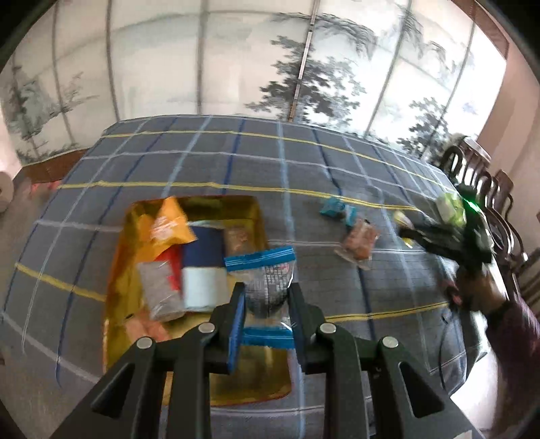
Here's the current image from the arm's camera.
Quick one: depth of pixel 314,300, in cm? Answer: About 24.4 cm
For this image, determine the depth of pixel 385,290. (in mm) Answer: About 263 mm
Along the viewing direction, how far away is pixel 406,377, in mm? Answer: About 45 mm
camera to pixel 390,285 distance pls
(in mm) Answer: About 270 mm
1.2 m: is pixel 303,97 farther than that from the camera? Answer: No
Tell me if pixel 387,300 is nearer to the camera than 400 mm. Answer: Yes
